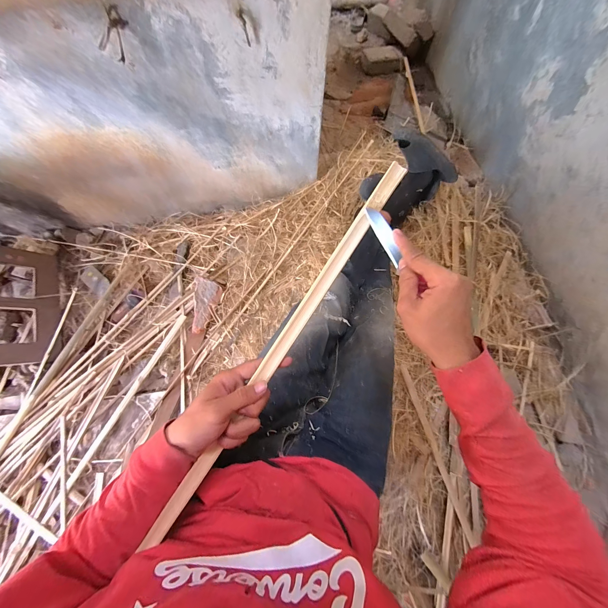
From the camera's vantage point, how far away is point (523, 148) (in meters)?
0.884

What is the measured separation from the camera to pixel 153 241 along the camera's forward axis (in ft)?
3.153

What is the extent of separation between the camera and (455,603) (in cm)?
27.3

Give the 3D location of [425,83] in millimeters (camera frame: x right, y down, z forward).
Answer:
(602, -1095, 1288)

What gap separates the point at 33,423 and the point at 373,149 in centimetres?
144.3

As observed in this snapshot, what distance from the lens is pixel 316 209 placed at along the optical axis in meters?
0.972

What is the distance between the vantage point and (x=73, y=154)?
732mm

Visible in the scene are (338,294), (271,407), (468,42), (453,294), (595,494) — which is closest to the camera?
(453,294)

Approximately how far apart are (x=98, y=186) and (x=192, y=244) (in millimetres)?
324

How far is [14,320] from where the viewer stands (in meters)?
0.879

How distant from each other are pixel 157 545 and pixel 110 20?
0.879 meters

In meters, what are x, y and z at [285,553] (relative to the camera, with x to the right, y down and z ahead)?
(-0.023, 0.310, 0.322)

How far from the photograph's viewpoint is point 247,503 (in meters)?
0.353

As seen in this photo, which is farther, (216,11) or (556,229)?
(556,229)

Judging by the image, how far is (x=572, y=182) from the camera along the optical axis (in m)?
0.766

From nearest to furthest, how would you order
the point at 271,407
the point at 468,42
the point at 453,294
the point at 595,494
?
1. the point at 453,294
2. the point at 271,407
3. the point at 595,494
4. the point at 468,42

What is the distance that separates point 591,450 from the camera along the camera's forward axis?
0.795 m

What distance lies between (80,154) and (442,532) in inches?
56.96

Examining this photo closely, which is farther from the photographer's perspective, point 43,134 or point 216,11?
point 43,134

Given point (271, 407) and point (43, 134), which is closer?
point (271, 407)

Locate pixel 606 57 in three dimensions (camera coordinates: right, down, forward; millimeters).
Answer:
(768, -625, 660)

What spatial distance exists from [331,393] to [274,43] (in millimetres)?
778

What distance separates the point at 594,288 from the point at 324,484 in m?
0.912
